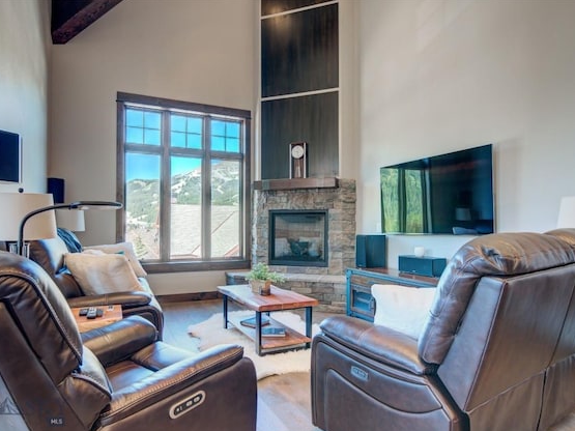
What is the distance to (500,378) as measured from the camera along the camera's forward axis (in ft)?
4.73

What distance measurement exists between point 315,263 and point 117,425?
414 centimetres

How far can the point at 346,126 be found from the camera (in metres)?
5.03

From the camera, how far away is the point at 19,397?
3.07 ft

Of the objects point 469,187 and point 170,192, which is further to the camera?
point 170,192

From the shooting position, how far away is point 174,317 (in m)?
4.28

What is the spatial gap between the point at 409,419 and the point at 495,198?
2.49 m

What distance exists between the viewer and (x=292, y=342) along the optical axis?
3170 mm

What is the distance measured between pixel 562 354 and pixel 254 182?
4.17 metres

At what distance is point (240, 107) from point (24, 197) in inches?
154

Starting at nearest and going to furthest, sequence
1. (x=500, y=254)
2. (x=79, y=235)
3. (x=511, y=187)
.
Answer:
(x=500, y=254)
(x=511, y=187)
(x=79, y=235)

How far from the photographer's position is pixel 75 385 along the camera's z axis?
1.02 meters

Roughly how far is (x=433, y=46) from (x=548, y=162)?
184 cm

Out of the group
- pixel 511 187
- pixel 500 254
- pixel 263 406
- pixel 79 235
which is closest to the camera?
pixel 500 254

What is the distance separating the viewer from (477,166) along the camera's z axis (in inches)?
135

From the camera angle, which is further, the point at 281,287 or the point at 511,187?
the point at 281,287

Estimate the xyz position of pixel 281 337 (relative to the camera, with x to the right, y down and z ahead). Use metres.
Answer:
(-0.06, 1.10, 3.27)

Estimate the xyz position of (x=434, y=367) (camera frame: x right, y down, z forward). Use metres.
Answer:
(0.58, 0.60, 1.45)

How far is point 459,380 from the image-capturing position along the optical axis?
1.36 m

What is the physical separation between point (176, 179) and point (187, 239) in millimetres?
907

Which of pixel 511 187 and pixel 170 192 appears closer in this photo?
pixel 511 187

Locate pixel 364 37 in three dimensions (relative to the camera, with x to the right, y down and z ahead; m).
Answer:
(1.04, -2.43, 5.01)

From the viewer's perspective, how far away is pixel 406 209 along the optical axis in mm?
4216
